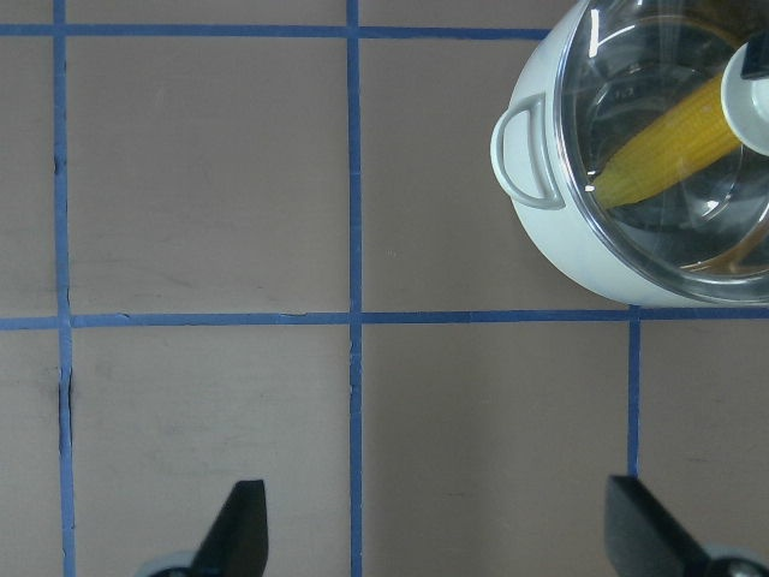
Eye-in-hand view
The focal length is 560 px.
How far must I translate sideways so my jaws align with the lid near (663, 156)? Roughly is fine.
=> Right by 18 cm.
lateral delta fingertips to the corn
Roughly is fine.
=> Right by 20 cm.
At what distance from the camera does the lid near (663, 156) appear? Roughly is fine.
=> ~39 cm.
